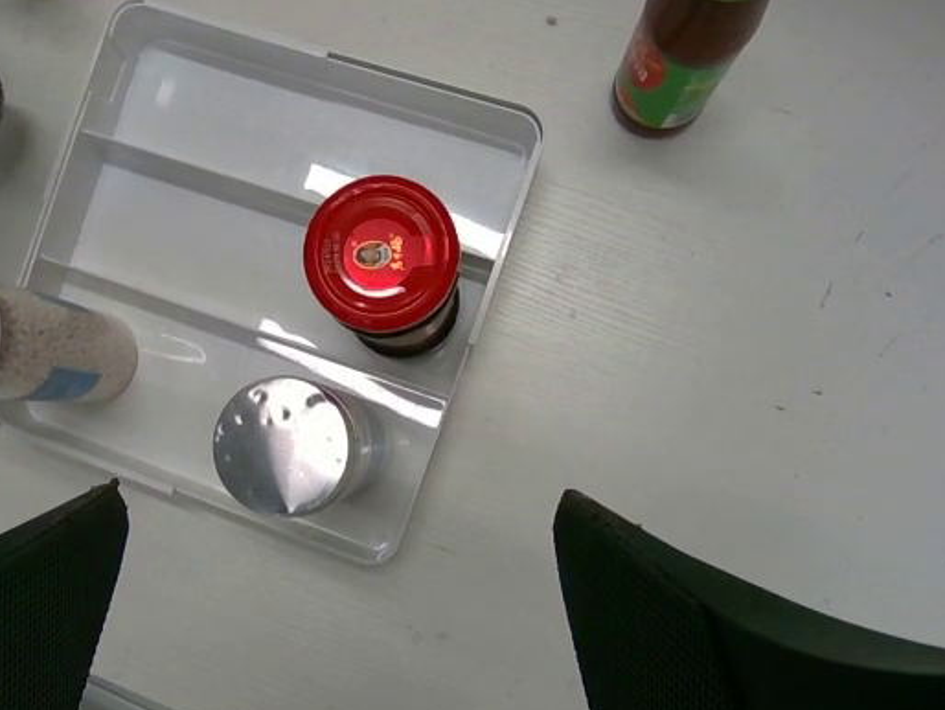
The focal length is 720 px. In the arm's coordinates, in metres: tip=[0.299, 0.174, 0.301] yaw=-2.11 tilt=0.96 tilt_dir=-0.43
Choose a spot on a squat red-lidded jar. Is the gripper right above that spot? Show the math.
Squat red-lidded jar: pixel (381, 252)
Going straight down, the gripper lands at: (431, 479)
Error right in the image: about -0.011 m
Error up in the image: about 0.096 m
Image right, in the arm's axes = (cos(yaw), sin(yaw)) = (cos(-2.11), sin(-2.11)) = (-0.513, -0.858)
Image up, in the arm's axes = (-sin(yaw), cos(yaw)) = (0.858, -0.513)
Move = error right * image right + error up * image up = -0.011 * (-0.513, -0.858) + 0.096 * (0.858, -0.513) = (0.088, -0.040) m
New position = tip + move = (0.299, 0.174) + (0.088, -0.040) = (0.387, 0.134) m
Distance to move = sqrt(0.088^2 + (-0.040)^2) = 0.097 m
Lined up (within 0.02 m)? 0.097 >= 0.02, so no
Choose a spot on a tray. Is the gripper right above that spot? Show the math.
Tray: pixel (214, 133)
Going straight down, the gripper lands at: (431, 479)
Error right in the image: about -0.137 m
Error up in the image: about 0.217 m
Image right, in the arm's axes = (cos(yaw), sin(yaw)) = (cos(-2.11), sin(-2.11)) = (-0.513, -0.858)
Image up, in the arm's axes = (-sin(yaw), cos(yaw)) = (0.858, -0.513)
Move = error right * image right + error up * image up = -0.137 * (-0.513, -0.858) + 0.217 * (0.858, -0.513) = (0.256, 0.006) m
New position = tip + move = (0.299, 0.174) + (0.256, 0.006) = (0.555, 0.180) m
Distance to move = sqrt(0.256^2 + 0.006^2) = 0.256 m
Lined up (within 0.02 m)? 0.256 >= 0.02, so no
